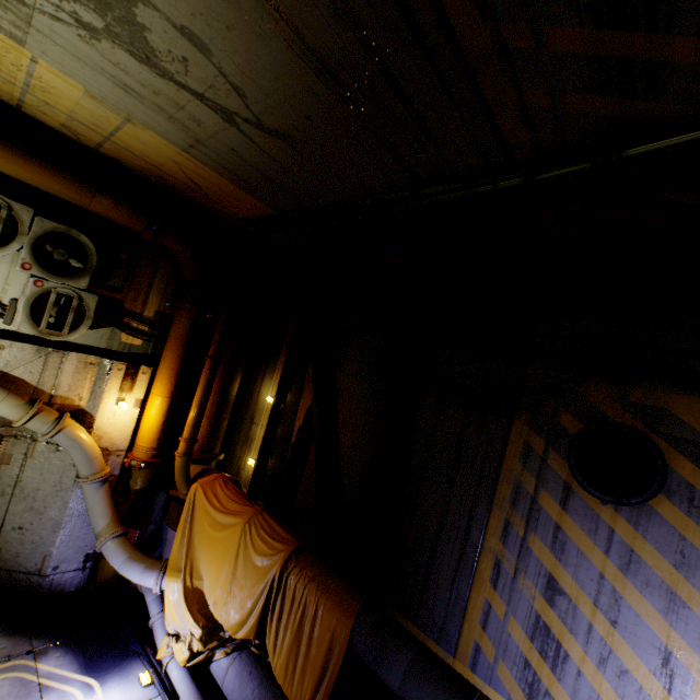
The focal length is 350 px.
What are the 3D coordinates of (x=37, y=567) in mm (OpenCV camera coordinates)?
(-5120, 3560, 5738)

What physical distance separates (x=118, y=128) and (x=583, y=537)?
7347 mm

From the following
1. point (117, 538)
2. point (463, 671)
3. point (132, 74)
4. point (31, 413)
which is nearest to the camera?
point (132, 74)

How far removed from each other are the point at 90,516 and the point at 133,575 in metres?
1.21

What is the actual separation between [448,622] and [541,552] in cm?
152

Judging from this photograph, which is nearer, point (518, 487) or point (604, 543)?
point (604, 543)

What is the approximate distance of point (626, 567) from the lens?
3.46 metres

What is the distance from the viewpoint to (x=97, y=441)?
599 centimetres

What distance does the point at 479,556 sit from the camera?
4.30m

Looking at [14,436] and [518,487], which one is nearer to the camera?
[518,487]

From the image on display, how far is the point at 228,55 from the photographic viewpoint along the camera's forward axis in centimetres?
286

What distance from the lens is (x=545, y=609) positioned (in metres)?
3.78

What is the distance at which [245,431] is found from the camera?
787 cm

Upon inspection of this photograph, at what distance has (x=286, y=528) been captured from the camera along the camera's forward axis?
16.9 feet

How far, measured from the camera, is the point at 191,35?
2.76 meters

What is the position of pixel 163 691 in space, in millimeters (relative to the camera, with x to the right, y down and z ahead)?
(-2523, 4623, 4734)

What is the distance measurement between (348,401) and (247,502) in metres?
2.32

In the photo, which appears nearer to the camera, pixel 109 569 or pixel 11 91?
pixel 11 91

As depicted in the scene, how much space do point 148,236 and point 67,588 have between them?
6.19 metres

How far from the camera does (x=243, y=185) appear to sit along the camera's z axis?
5152 millimetres

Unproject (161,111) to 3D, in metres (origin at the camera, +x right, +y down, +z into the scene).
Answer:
(-2.09, -2.65, 3.88)

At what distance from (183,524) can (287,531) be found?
2.02m

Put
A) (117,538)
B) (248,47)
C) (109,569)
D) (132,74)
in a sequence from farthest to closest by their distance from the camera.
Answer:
(109,569) > (117,538) > (132,74) > (248,47)
